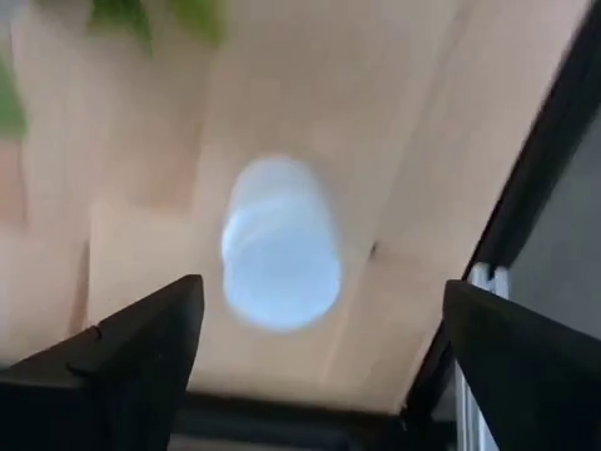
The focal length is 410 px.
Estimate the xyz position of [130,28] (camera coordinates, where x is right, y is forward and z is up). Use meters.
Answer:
(-0.066, 0.156, 0.077)

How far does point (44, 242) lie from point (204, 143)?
0.093 metres

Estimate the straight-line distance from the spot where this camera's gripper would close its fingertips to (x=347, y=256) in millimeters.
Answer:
102

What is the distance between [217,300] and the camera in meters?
0.214

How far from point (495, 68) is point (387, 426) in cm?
21.5

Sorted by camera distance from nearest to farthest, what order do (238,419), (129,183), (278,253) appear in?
(278,253) < (129,183) < (238,419)

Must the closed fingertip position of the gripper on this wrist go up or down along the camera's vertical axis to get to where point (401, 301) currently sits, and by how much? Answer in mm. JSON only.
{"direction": "down", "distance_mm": 22}

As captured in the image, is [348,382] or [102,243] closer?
[102,243]

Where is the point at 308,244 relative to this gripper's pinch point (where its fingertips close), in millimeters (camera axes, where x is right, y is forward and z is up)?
(-6, 17, 14)

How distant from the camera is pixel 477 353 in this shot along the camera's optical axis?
0.091 m

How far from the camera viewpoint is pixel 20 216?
0.184 meters

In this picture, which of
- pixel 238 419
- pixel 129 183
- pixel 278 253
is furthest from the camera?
pixel 238 419

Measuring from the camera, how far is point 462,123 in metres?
0.186

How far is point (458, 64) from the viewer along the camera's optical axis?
175 millimetres

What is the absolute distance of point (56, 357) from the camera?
0.201 feet

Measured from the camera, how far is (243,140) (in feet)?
0.588

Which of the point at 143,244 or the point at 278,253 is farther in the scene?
the point at 143,244

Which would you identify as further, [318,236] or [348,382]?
[348,382]

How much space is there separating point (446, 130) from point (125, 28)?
0.142m

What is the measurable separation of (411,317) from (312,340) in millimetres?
58

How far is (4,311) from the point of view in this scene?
0.670ft

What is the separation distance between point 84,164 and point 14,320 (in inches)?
3.88

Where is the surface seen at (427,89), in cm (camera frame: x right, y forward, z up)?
(5.5, 17.8, 5.9)

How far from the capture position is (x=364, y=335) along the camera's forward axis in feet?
0.769

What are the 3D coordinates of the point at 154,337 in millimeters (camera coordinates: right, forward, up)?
(-27, 75, -21)

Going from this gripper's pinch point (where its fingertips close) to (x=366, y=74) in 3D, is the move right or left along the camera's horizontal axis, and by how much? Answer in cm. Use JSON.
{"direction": "right", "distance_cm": 2.0}

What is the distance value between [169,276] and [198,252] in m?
0.021
